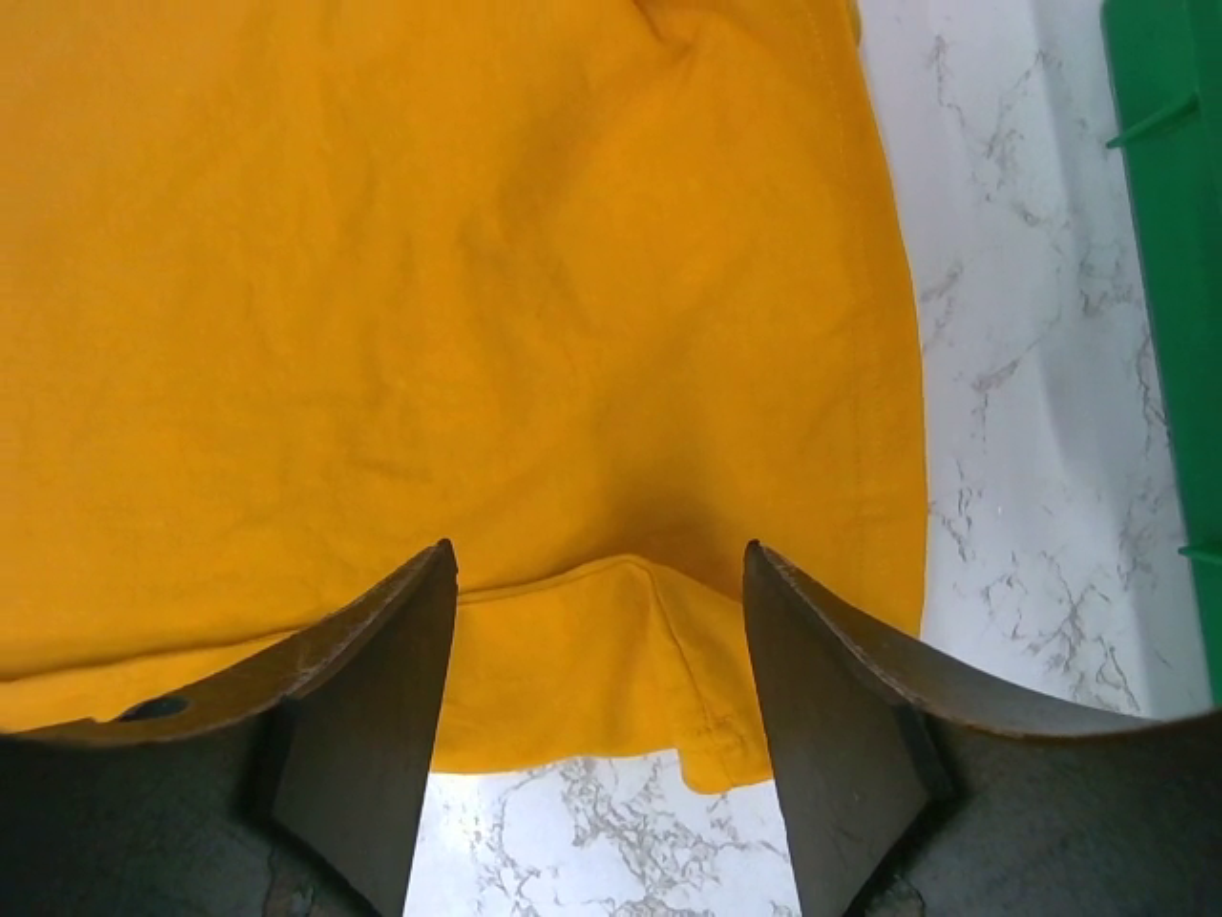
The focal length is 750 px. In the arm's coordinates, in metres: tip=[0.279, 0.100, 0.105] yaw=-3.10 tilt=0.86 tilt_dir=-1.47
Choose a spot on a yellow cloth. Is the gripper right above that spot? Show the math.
Yellow cloth: pixel (527, 281)
Going straight down, the gripper lands at: (619, 522)
Offset right in the image ≈ -0.028 m
Offset up in the image ≈ 0.077 m
Image right, in the arm's axes = (cos(yaw), sin(yaw)) = (cos(-3.10), sin(-3.10)) = (-0.999, -0.042)
Image up, in the arm's axes = (-sin(yaw), cos(yaw)) = (0.042, -0.999)
Move = offset right × image right + offset up × image up = -0.028 × (-0.999, -0.042) + 0.077 × (0.042, -0.999) = (0.031, -0.076) m
Goal = tip + move = (0.279, 0.100) + (0.031, -0.076) = (0.310, 0.024) m
Distance to move = √(0.031² + (-0.076)²) = 0.082 m
Lined up (within 0.02 m)? 0.082 ≥ 0.02, so no
